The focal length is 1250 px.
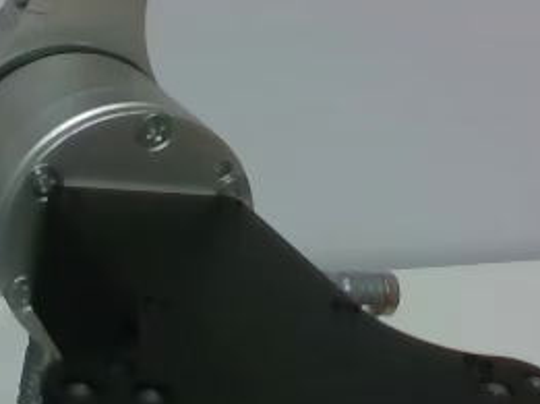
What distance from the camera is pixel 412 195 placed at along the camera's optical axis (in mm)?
778

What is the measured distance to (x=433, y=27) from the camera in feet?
2.426

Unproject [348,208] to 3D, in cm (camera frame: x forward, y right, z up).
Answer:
(77.4, 4.8, -0.4)

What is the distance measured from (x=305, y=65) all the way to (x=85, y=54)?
0.457m

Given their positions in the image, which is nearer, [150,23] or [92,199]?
[92,199]

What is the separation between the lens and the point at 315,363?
0.628ft

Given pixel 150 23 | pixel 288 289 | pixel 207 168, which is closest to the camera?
pixel 288 289

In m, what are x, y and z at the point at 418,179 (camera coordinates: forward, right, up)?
(0.775, 0.091, 0.014)

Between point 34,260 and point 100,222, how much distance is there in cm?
2.0

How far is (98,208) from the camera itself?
0.243m

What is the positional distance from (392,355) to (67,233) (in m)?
0.070

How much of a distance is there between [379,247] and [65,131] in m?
0.549

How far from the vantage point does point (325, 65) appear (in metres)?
0.737

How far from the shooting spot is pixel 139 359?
182 mm

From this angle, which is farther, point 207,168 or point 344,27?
point 344,27

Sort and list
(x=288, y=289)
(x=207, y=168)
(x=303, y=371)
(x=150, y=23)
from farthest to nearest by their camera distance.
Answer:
1. (x=150, y=23)
2. (x=207, y=168)
3. (x=288, y=289)
4. (x=303, y=371)

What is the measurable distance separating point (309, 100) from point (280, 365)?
56.2 centimetres

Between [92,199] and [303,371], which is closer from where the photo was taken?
[303,371]

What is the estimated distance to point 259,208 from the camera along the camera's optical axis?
76.6 centimetres

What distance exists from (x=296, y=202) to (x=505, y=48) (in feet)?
0.495

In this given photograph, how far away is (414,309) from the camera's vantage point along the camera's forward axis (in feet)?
2.432

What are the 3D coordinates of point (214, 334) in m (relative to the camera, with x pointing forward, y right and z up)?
(0.195, -0.009, -0.021)

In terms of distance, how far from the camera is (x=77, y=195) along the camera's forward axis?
24.7cm
